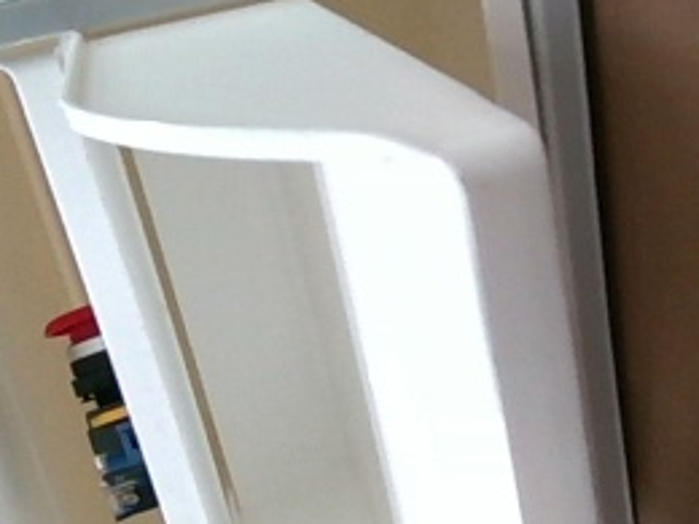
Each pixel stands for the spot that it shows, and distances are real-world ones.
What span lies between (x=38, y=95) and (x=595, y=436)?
213mm

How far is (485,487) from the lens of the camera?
0.581 ft

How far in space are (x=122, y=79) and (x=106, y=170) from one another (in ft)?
0.301

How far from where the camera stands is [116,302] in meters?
0.315

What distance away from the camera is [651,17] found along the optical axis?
26.8cm

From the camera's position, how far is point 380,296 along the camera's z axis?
27.0cm

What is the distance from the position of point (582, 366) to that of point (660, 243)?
0.229ft

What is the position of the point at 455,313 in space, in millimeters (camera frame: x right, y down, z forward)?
(17, 8, 164)

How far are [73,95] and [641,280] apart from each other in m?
0.184

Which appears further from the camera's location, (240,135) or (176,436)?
(176,436)

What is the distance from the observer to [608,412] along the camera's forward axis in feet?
1.177

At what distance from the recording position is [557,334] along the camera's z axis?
0.492ft

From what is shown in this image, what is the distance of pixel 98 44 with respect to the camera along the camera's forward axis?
26.9 cm

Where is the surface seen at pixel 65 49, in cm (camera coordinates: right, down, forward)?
(-7.2, -5.4, 27.7)

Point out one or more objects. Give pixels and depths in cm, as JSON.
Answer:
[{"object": "red cap", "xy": [100, 412], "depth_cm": 37.5}]

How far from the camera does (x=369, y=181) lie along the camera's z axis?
19.9cm
